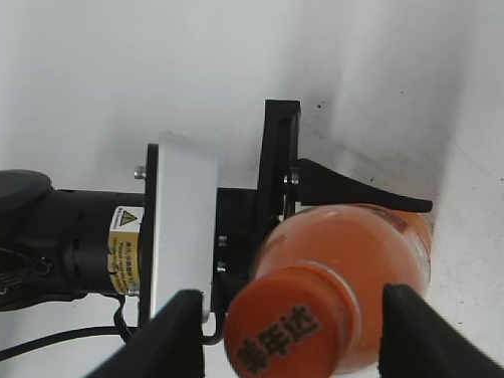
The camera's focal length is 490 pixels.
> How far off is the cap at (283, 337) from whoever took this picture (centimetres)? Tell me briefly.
The camera is 10.7 cm from the cap at (283, 337).
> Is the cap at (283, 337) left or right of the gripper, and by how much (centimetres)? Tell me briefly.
Just about 0.2 cm left.
